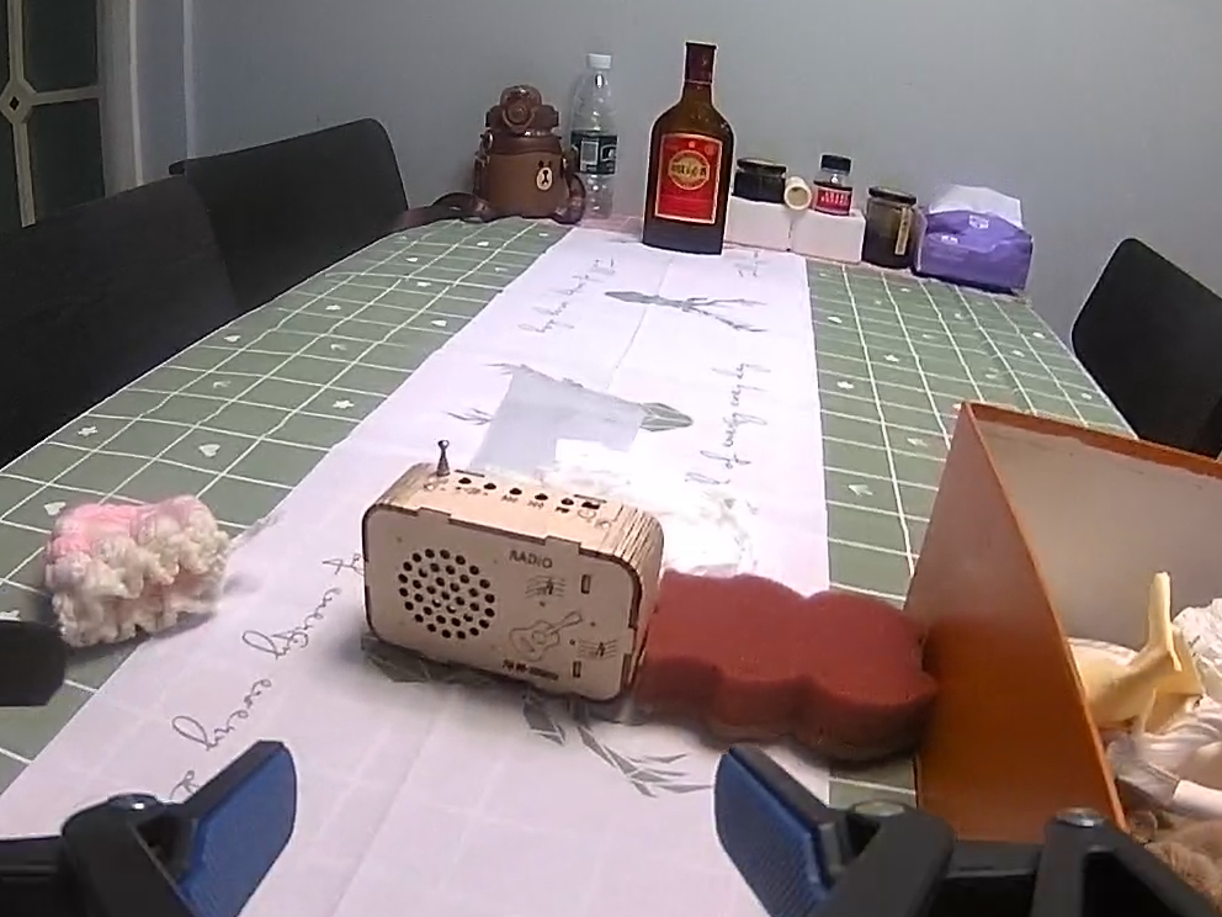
**Question:** Can I get the width of the wooden radio box near x=498, y=573 (cm)?
**Answer:** 7.9

**Question:** i need the depth for the orange box near x=1052, y=524
Answer in cm.
**Answer:** 38.4

**Question:** I need the length of the wooden radio box near x=498, y=573. Answer in cm.
**Answer:** 11.8

